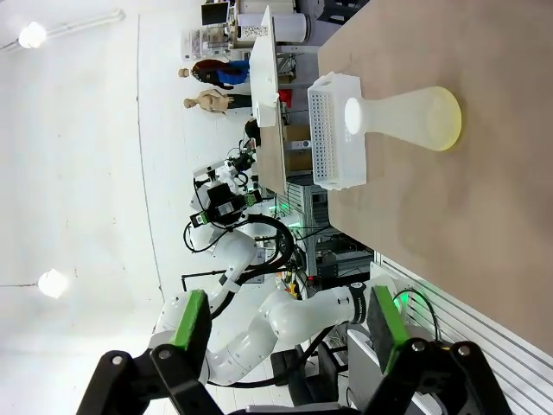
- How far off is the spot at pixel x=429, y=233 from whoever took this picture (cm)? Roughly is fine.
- The spot at pixel x=429, y=233 lies at roughly 52 centimeters from the camera.
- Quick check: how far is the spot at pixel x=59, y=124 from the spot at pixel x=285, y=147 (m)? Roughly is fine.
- distance from the spot at pixel x=59, y=124 to the spot at pixel x=285, y=147 is roughly 4.13 meters
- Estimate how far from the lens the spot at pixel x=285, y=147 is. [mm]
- The depth of the spot at pixel x=285, y=147 is 1886 millimeters.
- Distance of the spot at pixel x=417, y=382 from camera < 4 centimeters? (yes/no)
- No.
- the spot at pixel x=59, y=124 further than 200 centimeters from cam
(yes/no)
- Yes.
